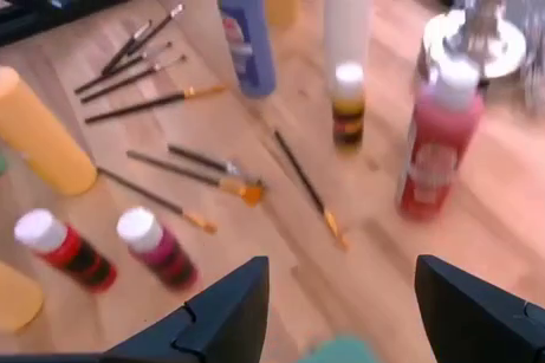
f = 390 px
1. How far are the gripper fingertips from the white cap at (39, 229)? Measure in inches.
approximately 10.9 in
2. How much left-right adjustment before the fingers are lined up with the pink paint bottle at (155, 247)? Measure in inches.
5.2 in to the left
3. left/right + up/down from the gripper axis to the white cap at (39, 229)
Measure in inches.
8.5 in to the left, 2.3 in down
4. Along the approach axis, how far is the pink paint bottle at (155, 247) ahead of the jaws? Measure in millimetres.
approximately 167 mm
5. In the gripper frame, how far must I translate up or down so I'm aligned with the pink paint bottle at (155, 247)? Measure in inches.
2.9 in down
